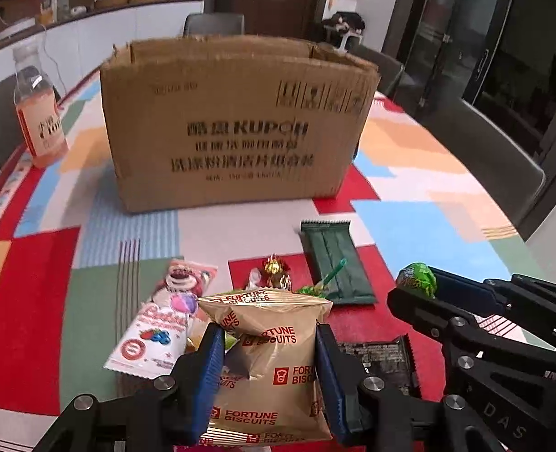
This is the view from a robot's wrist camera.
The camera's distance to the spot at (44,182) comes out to 10.7 inches.
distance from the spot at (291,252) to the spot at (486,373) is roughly 7.6 inches
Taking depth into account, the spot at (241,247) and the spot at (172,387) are 7.2 inches apart.
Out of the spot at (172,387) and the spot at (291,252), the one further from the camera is the spot at (291,252).
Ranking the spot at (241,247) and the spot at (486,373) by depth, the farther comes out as the spot at (241,247).
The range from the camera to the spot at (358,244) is 10.7 inches.
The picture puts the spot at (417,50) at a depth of 57.9 inches.
